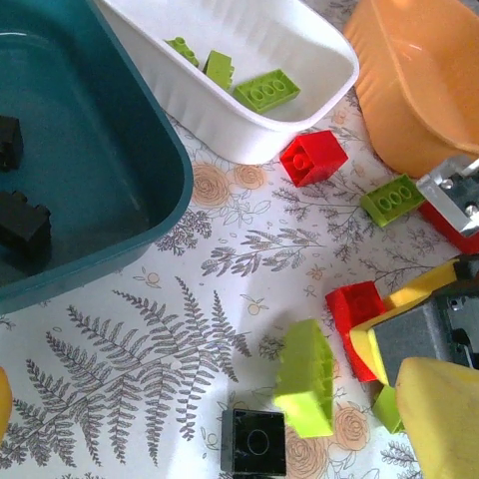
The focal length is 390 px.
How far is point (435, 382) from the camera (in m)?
0.079
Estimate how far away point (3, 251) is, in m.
0.235
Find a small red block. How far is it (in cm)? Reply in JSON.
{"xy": [313, 159], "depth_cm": 31.1}
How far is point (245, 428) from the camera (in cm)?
21.4
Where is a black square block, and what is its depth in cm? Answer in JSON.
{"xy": [253, 441], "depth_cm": 21.1}
